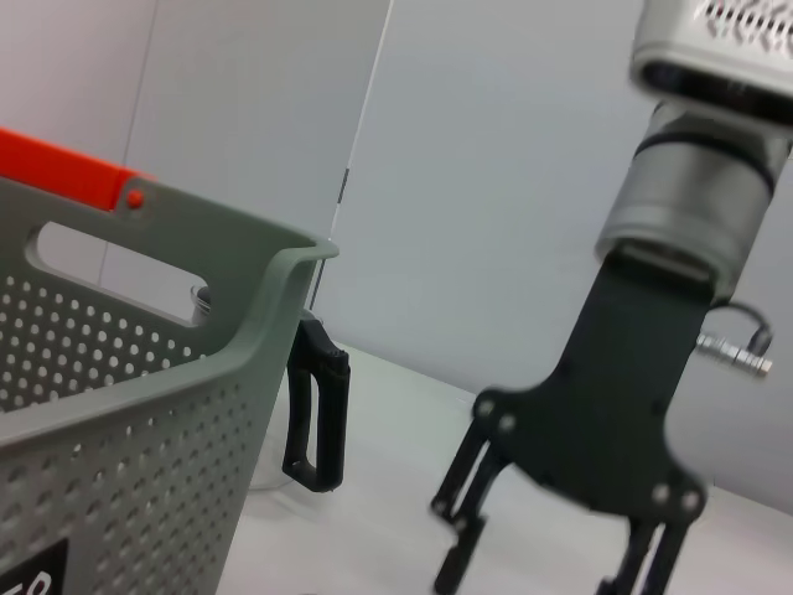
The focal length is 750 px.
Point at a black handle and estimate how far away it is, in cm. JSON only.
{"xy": [317, 358], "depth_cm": 47.7}
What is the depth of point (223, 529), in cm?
31.3
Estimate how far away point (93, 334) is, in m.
0.390
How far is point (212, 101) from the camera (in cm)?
63.6
